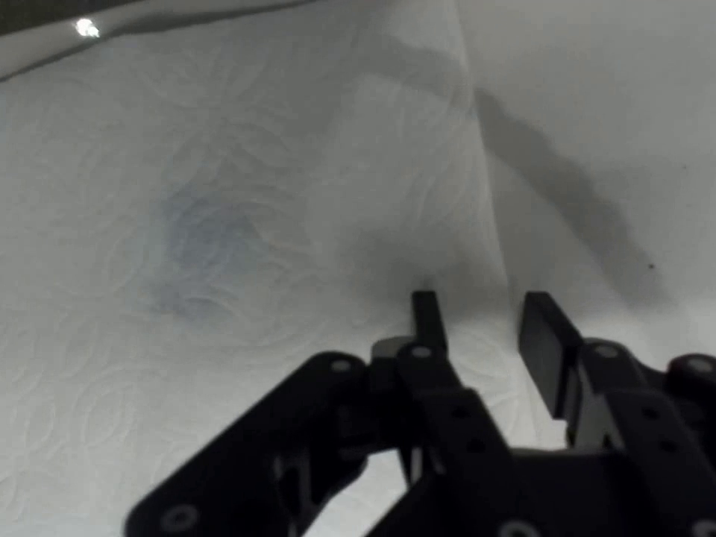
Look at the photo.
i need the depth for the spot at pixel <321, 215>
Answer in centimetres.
Its depth is about 18.0 centimetres.
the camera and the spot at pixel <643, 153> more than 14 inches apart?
no
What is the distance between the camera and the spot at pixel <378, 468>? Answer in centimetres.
Around 18.4 centimetres.
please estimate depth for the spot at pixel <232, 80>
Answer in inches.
7.1 inches.
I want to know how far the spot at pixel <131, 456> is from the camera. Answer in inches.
Around 7.9 inches.
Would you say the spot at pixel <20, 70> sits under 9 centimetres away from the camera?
no
